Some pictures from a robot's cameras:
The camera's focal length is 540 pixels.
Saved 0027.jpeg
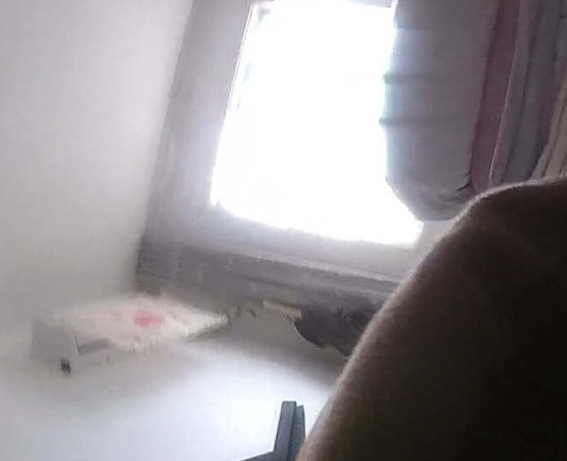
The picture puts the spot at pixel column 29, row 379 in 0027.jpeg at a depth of 2.14 meters.
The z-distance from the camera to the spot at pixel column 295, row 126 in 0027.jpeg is 3.40 meters.
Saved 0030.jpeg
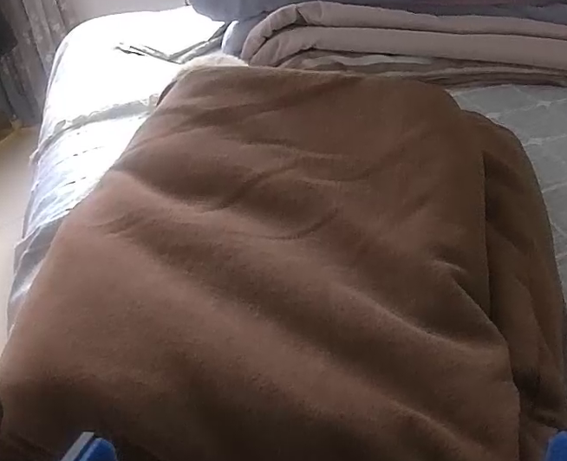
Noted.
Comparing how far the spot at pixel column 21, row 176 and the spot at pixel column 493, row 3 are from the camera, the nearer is the spot at pixel column 493, row 3.
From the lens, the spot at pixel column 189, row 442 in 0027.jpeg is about 1.93 meters away.
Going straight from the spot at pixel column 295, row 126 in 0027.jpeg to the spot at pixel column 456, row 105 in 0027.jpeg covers 2.31 meters.
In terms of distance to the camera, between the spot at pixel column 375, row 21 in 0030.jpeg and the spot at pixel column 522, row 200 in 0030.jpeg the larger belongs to the spot at pixel column 375, row 21 in 0030.jpeg.
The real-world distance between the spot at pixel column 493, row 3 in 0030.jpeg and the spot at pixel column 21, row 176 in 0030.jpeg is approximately 1.89 meters.
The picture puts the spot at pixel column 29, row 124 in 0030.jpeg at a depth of 2.35 meters.
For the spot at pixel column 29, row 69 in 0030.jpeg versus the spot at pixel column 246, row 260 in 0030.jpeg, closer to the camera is the spot at pixel column 246, row 260 in 0030.jpeg.
